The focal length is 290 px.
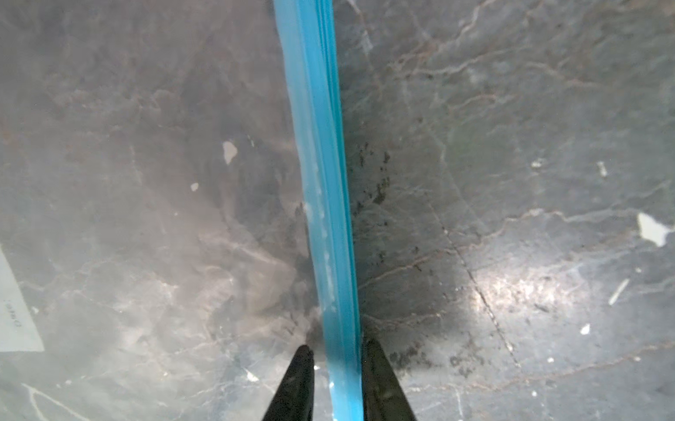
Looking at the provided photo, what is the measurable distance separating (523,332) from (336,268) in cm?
5.5

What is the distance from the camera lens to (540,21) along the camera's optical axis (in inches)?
2.39

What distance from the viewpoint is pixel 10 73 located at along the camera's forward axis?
0.087m

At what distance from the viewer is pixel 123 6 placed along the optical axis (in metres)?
0.074

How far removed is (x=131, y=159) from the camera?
3.47 inches

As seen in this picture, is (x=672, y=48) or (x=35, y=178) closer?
(x=672, y=48)

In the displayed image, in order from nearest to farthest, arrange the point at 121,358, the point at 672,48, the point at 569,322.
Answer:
the point at 672,48
the point at 569,322
the point at 121,358

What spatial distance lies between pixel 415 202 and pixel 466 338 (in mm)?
42

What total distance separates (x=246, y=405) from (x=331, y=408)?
3.3 centimetres

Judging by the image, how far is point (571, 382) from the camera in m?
0.085

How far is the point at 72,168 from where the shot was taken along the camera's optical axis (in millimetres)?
93

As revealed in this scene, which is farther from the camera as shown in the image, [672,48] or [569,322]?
[569,322]

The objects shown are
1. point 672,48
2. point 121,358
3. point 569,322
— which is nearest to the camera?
point 672,48

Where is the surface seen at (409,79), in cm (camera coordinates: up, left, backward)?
(2.9, -1.7, -6.8)

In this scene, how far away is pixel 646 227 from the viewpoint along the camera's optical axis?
7.0 centimetres

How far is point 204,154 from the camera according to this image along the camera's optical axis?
8.3 cm

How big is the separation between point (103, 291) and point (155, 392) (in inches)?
1.74

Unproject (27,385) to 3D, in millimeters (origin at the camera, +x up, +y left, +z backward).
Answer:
(-74, 139, -134)

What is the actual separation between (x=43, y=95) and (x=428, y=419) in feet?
0.502

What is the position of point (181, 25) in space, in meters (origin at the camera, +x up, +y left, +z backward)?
(0.045, 0.040, -0.073)

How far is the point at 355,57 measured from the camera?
69mm

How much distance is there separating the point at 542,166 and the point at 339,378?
0.084m
